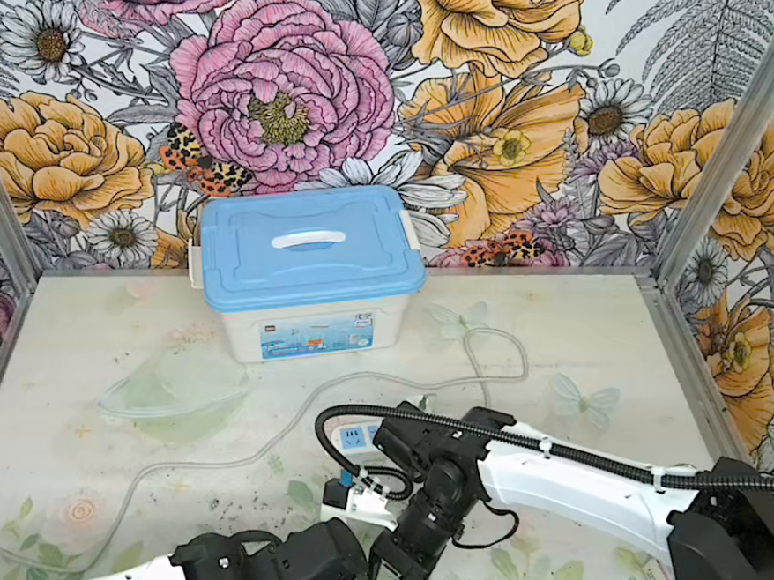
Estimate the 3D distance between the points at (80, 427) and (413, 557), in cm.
57.8
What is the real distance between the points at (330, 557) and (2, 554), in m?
0.56
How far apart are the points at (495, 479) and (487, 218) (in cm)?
69.7
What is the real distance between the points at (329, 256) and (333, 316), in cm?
9.3
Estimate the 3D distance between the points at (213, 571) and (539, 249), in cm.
93.6
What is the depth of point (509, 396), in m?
1.07
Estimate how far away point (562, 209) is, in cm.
118.0
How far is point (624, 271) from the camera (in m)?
1.29
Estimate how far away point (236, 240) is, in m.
1.04
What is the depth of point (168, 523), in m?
0.93
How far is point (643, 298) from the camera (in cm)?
121.7
